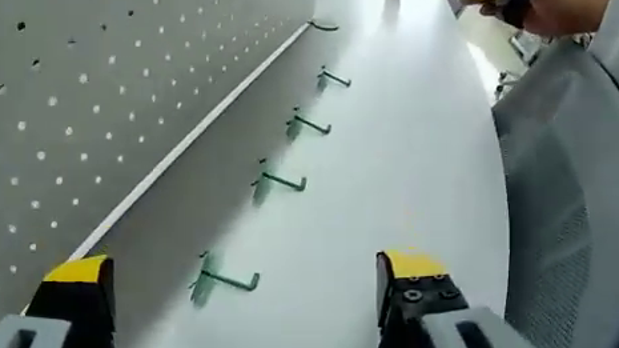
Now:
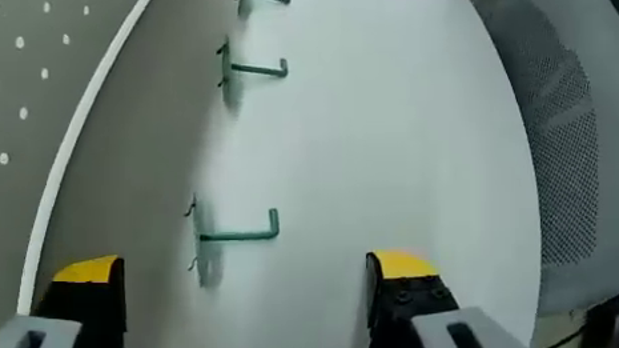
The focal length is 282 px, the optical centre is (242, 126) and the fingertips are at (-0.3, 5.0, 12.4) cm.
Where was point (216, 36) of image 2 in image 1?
[261, 151]
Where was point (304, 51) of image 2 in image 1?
[328, 171]
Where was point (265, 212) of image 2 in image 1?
[252, 273]
